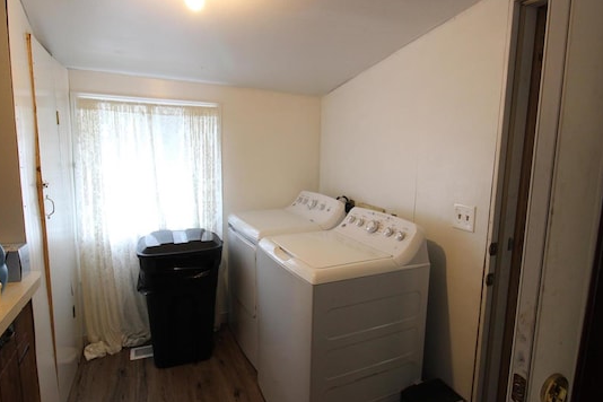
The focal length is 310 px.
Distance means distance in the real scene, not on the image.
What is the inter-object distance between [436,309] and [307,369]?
82cm

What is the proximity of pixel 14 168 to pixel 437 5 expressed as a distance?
1920 millimetres

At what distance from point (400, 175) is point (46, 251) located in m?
1.99

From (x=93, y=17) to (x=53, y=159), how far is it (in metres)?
0.83

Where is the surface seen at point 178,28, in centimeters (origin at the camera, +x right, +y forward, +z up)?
(-63, 158, 88)

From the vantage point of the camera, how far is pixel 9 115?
1181 mm

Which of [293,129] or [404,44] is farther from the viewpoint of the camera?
[293,129]

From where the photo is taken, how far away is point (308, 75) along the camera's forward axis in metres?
2.33

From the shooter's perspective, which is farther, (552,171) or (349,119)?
(349,119)

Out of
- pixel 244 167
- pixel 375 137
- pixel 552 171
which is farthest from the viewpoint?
pixel 244 167

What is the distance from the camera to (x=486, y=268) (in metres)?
1.48

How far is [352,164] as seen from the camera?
2455 millimetres

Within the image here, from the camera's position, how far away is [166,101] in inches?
93.7

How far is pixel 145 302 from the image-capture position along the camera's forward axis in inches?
96.9

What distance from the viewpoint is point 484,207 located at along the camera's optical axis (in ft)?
4.81

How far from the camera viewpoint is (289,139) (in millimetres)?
2836

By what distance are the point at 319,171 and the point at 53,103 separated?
2.04 metres

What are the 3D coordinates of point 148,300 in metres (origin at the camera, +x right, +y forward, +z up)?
(-1.06, 2.13, -0.69)

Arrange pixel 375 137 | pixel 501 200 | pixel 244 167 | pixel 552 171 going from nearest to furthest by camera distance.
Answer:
pixel 552 171
pixel 501 200
pixel 375 137
pixel 244 167

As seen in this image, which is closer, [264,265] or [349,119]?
[264,265]

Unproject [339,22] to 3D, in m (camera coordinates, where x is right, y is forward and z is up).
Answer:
(0.18, 1.55, 0.88)

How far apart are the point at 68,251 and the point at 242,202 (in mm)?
1280

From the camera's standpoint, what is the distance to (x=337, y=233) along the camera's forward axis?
78.8 inches
